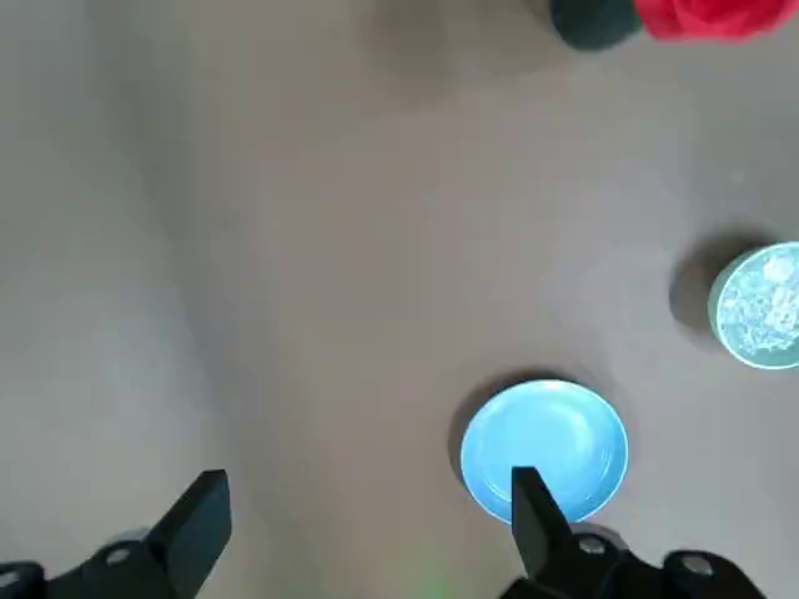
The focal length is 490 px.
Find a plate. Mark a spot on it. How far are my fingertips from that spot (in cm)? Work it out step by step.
Where the fingertips would meet: pixel (374, 470), depth ≈ 15.6 cm
Plate: pixel (556, 427), depth ≈ 58.2 cm
Ahead = object depth - fingertip depth = 58.2 - 15.6 = 42.6 cm
Right of the fingertips ≈ 19.6 cm
Down from the fingertips ≈ 9.7 cm
Straight-line distance = √(ahead² + right² + down²) = √(42.6² + 19.6² + 9.7²) = 47.9 cm
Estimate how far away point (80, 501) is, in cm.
64.2
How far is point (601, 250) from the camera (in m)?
0.538
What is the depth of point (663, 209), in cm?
52.5
